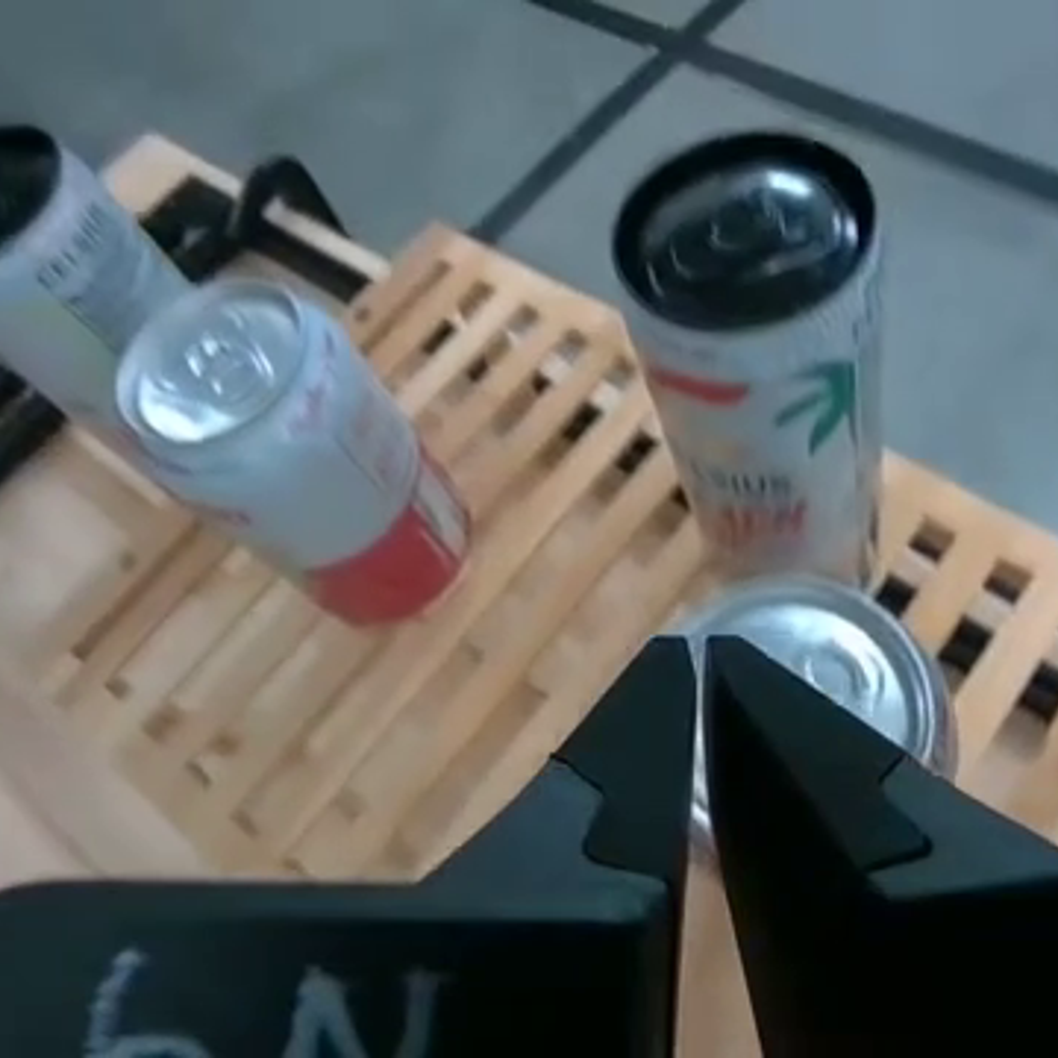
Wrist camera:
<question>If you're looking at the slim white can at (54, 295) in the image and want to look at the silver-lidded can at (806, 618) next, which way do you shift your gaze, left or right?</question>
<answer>right</answer>
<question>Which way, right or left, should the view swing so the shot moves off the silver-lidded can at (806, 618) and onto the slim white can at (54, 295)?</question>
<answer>left</answer>
